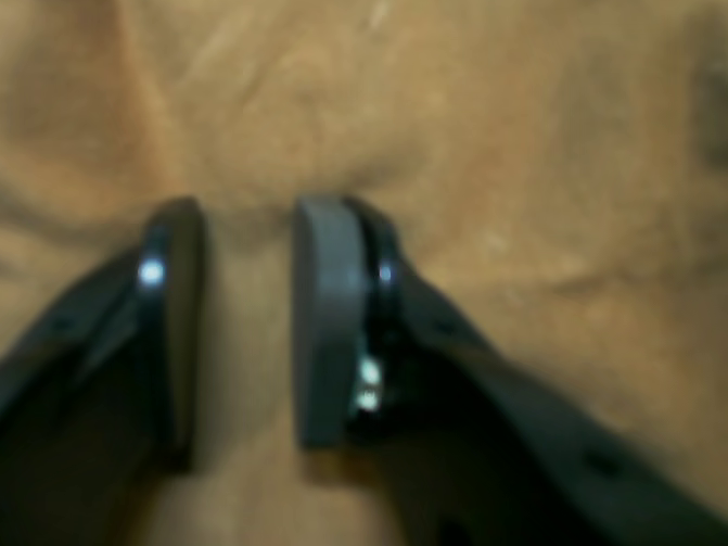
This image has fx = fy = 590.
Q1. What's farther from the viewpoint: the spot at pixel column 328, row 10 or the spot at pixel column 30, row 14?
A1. The spot at pixel column 328, row 10.

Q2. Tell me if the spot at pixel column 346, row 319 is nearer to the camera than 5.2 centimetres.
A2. No.

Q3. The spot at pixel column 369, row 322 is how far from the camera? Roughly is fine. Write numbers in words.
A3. Nine centimetres.

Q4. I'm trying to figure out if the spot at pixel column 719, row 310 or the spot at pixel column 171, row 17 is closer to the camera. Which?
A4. The spot at pixel column 171, row 17.

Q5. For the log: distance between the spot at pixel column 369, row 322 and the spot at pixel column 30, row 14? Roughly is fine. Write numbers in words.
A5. Nine centimetres.

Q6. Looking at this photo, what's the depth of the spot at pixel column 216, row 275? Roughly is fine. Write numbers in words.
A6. Twelve centimetres.

